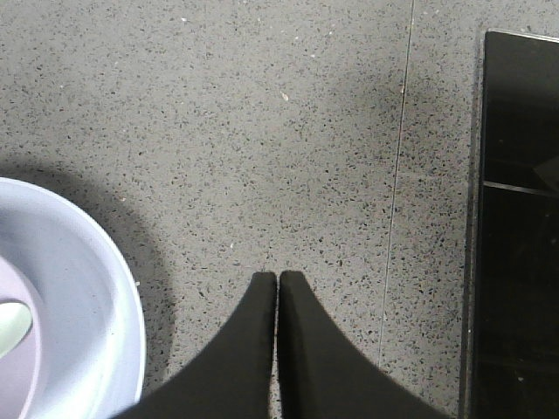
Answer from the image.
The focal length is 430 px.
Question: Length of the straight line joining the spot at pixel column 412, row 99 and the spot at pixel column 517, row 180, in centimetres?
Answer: They're about 9.8 centimetres apart.

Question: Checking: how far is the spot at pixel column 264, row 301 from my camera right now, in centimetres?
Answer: Maybe 9.7 centimetres.

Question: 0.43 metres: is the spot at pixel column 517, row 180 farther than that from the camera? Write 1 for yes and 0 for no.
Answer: 0

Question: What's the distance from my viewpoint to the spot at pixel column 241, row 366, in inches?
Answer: I'd say 2.8 inches.

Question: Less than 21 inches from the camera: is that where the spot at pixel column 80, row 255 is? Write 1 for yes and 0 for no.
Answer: 1

